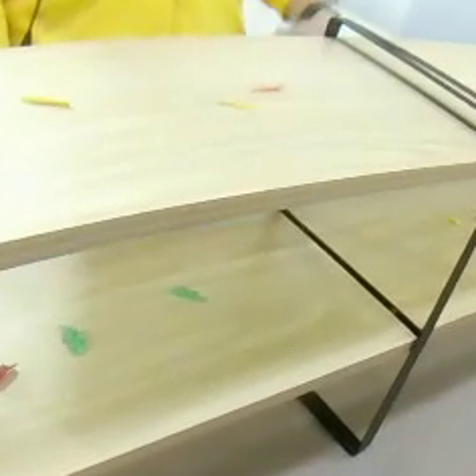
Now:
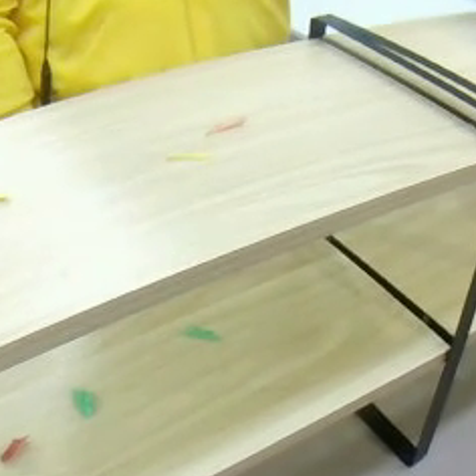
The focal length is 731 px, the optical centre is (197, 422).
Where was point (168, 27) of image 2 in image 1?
[153, 18]
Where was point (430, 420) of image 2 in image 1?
[381, 411]
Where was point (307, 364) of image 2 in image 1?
[288, 333]
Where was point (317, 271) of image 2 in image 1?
[294, 255]
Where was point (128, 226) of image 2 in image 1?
[192, 149]
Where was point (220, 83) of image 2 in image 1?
[253, 55]
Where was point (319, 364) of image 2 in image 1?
[299, 335]
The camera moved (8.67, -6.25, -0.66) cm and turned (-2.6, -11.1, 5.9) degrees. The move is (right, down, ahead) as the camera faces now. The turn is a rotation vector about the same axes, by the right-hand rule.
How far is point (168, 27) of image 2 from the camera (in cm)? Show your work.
In image 1: (153, 18)
Lens distortion: too large to triangulate
Depth: about 82.7 cm
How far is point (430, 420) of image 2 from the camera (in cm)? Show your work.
In image 1: (381, 411)
Lens distortion: too large to triangulate
Depth: about 62.1 cm
